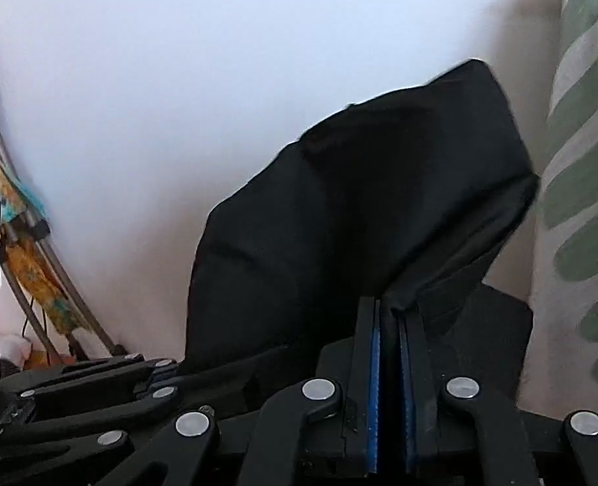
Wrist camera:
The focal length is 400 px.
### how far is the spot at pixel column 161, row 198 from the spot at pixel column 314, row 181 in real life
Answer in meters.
0.288

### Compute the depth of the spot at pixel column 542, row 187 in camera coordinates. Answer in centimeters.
25.1

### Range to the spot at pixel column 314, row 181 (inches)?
6.3

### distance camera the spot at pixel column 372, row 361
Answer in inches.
3.8

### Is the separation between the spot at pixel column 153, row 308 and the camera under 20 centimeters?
no

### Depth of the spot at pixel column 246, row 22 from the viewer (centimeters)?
29.7

